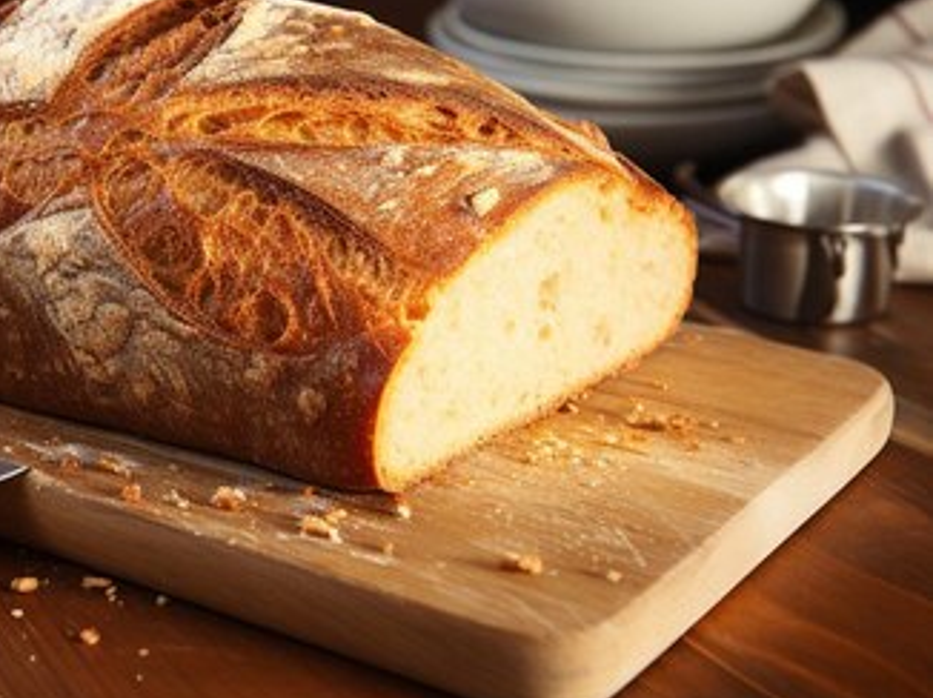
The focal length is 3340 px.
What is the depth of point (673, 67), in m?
1.115
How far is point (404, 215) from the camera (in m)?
0.856
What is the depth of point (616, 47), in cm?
113.5
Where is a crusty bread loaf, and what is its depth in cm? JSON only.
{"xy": [81, 193], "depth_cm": 89.2}
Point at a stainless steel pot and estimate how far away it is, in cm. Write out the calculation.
Location: (817, 241)
Opposite edges: (742, 230), (894, 253)
Span in pixels = sqrt((894 - 742)^2 + (253 - 230)^2) = 154 px
Real span ≈ 4.5 cm
Depth = focal length * real span / span in pixels = 3340 * 4.5 / 154 = 97.6 cm
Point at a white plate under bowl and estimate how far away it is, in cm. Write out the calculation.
Location: (659, 61)
Opposite edges: (430, 24), (837, 41)
Span in pixels = sqrt((837 - 430)^2 + (41 - 24)^2) = 407 px
Real span ≈ 14.1 cm
Depth = focal length * real span / span in pixels = 3340 * 14.1 / 407 = 115.7 cm
